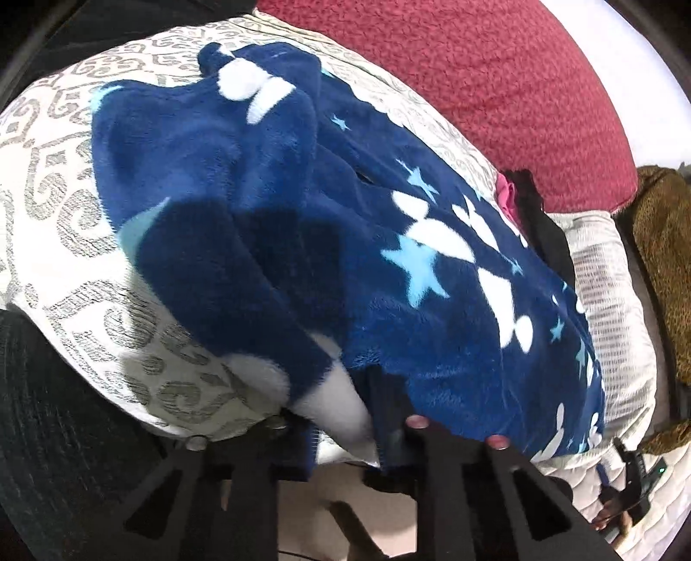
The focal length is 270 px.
Input: How much distance separates the camera from point column 258, row 347? I need it in inches. Round it.
Output: 3
Input: How much distance separates the camera from point column 259, row 355? I need it in inches. Round it.
Output: 3
Input: How much distance separates the camera from point column 349, row 412? I need it in inches. Round it.
Output: 3
Input: How much distance separates the camera from point column 496, row 310? I need it in inches. Round it.
Output: 6
Input: How much distance separates the camera from point column 364, row 168? I need it in inches. Round it.
Output: 7
Input: How much distance separates the camera from point column 341, row 415? I need it in inches. Round it.
Output: 3
Input: Say the depth of point column 421, row 195. I need it in inches. Round it.
Output: 8
Input: Measure point column 364, row 168 to point column 258, row 347, straight line. I need it in inches. Round it.
Output: 6
